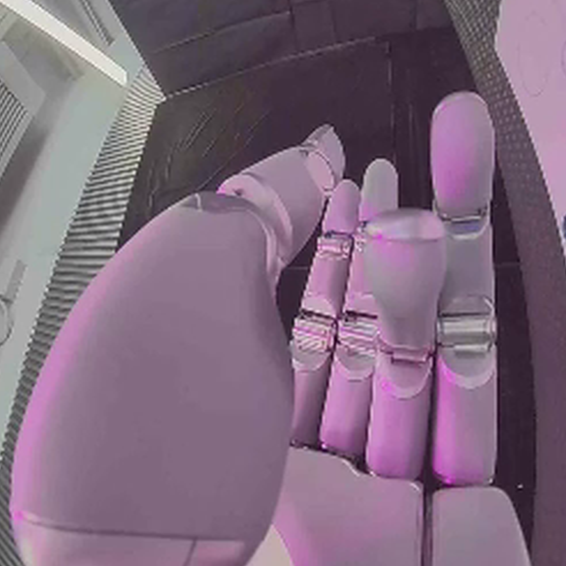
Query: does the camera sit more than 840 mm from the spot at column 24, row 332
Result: Yes
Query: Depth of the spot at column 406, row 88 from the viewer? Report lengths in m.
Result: 0.869 m
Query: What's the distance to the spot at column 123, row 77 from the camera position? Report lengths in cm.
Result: 152.1 cm
